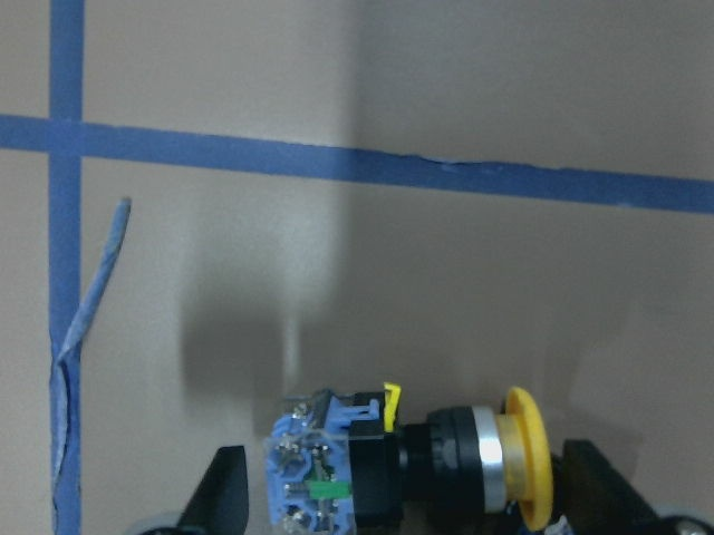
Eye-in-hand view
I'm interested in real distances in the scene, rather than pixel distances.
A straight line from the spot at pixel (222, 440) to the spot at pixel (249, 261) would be 2.4 inches long.
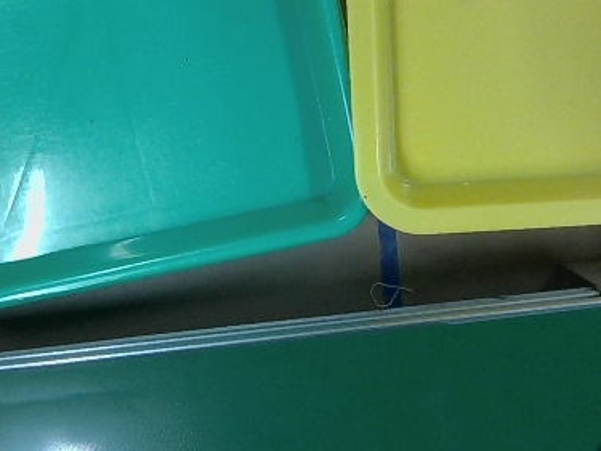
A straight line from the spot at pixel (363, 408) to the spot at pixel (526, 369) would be 3.3 inches long.
